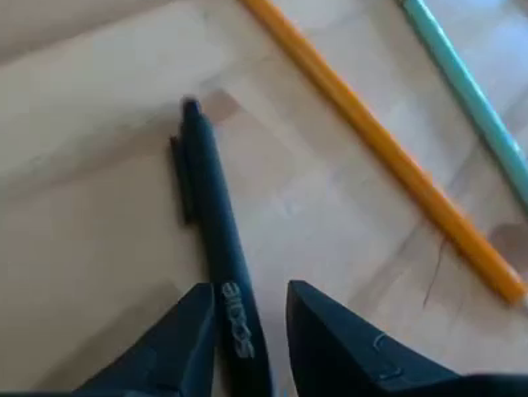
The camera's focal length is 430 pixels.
Which way should a wrist camera swing, left or right, to re-center its view from the thin pencil at (498, 275) to the black pen at (206, 205)?
left
Rejecting the object shown lower in the frame, which of the thin pencil at (498, 275) or the black pen at (206, 205) would be chosen?
the black pen
Turn the image a quarter turn counterclockwise. Which of the black pen at (206, 205) or the thin pencil at (498, 275) would then be further right?
the thin pencil
If the thin pencil at (498, 275) were knocked straight sideways toward the farther of the photo's left and right edges, which edge would it head for, left or right?
left
